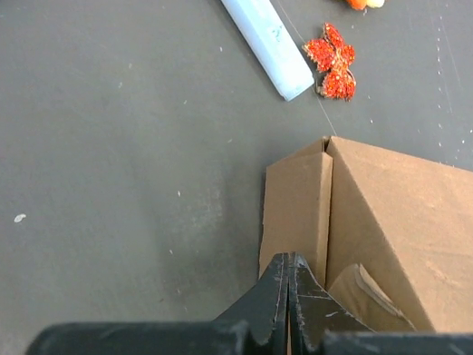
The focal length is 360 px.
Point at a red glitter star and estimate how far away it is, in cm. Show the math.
Location: (333, 56)
Edges: (322, 31), (346, 100)
Span in pixels = sqrt((346 - 322)^2 + (100 - 31)^2) = 73 px
Real span ≈ 4.4 cm
Depth = focal length * real span / span in pixels = 360 * 4.4 / 73 = 21.7 cm
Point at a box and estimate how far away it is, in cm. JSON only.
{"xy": [423, 245], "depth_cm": 13.2}
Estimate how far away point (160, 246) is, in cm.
16.3
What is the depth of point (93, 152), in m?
0.152
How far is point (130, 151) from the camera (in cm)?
16.0
